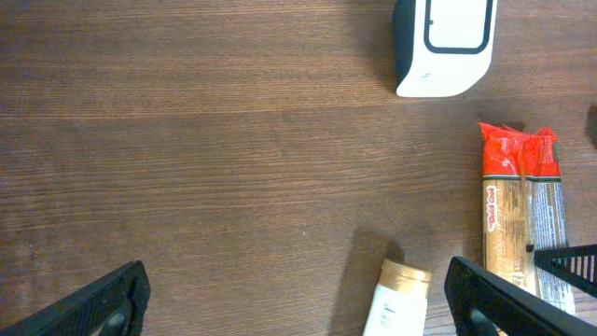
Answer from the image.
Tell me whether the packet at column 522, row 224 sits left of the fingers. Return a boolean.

False

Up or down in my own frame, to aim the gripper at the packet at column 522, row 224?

Down.

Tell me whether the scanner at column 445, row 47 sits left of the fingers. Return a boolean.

False

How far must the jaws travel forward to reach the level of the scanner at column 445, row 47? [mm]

262 millimeters.

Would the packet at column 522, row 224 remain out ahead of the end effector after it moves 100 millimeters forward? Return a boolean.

True

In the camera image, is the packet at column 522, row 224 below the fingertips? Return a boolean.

False.

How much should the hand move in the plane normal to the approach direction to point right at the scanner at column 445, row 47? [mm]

Right by 149 millimeters, up by 49 millimeters.

